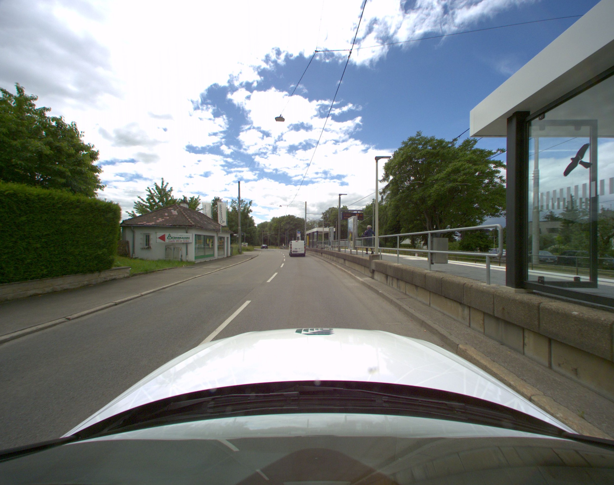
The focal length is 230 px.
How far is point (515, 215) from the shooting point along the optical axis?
119 inches

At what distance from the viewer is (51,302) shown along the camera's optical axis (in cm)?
602

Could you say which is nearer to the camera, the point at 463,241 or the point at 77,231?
the point at 77,231

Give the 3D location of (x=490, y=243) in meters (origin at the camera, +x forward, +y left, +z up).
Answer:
(24.06, -18.75, -0.26)

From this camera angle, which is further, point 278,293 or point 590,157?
point 278,293

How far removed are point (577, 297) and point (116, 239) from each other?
12.3 m

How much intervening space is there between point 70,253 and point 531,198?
36.6 feet

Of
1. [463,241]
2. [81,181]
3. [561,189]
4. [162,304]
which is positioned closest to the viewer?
[561,189]

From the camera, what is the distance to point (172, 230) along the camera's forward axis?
1601 cm

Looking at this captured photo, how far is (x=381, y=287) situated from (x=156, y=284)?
27.2 feet

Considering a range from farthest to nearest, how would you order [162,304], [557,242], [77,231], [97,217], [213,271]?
[557,242] → [213,271] → [97,217] → [77,231] → [162,304]

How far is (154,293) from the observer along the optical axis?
7575mm

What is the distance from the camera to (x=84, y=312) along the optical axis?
17.7 feet

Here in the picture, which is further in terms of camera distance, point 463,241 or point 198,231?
point 463,241

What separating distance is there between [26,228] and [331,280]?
919 centimetres

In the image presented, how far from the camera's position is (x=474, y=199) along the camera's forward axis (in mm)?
27534

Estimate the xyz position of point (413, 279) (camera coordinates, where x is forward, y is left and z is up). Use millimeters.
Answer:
(5402, -2412, -888)

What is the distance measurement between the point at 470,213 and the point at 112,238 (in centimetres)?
3235

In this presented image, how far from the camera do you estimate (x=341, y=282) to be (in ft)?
29.8

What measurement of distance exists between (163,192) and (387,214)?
1427 inches

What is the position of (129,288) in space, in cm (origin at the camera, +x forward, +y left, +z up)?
(793, 629, -160)

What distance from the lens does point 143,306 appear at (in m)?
6.06

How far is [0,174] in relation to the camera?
957cm
